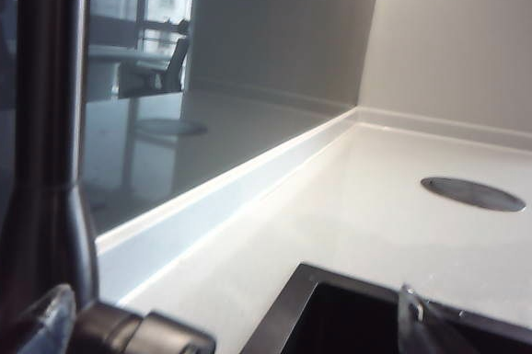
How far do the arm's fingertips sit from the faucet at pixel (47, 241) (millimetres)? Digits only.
103
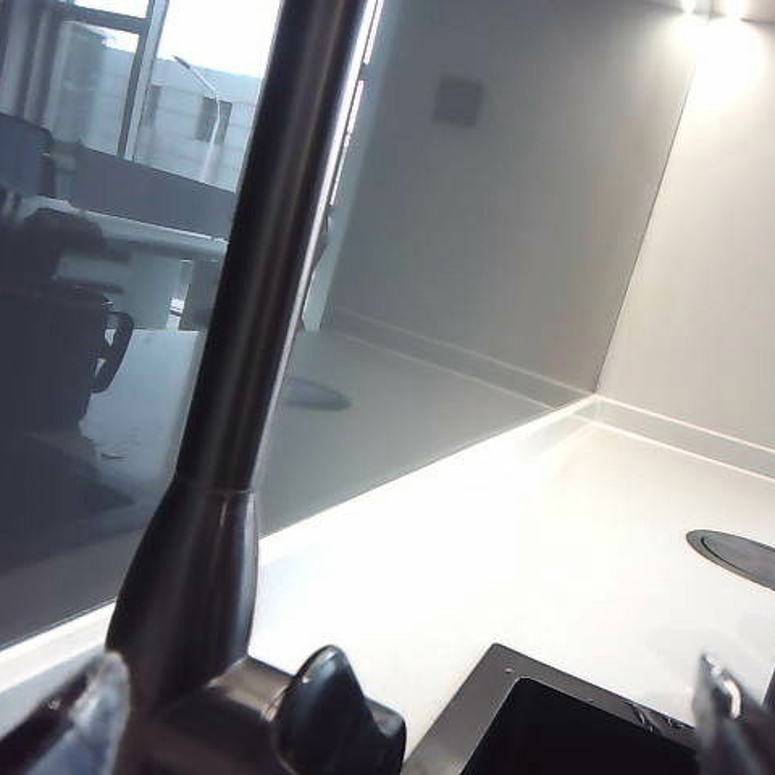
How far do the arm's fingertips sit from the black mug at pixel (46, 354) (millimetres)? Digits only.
209
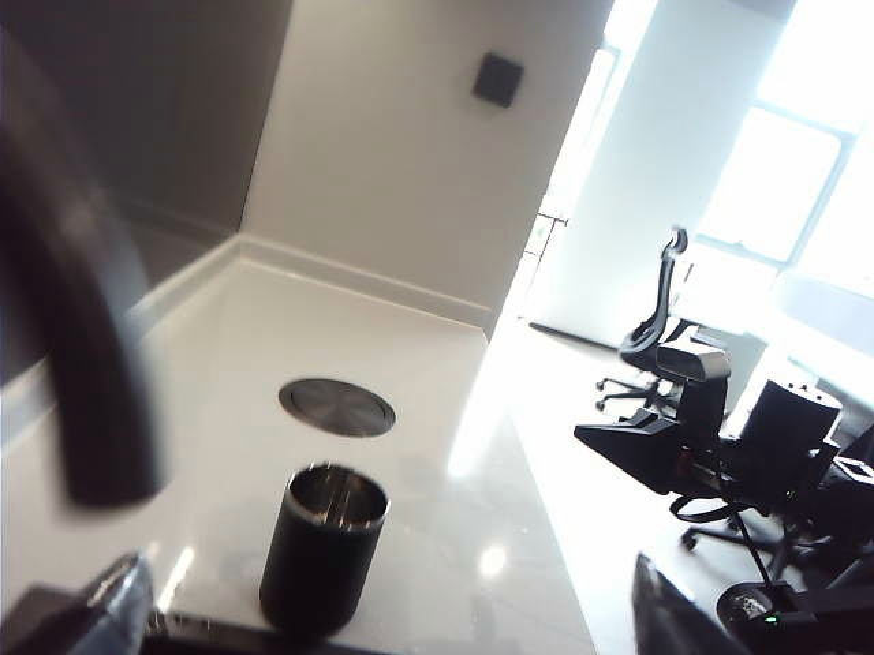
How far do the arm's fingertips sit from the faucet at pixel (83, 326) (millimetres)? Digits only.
91
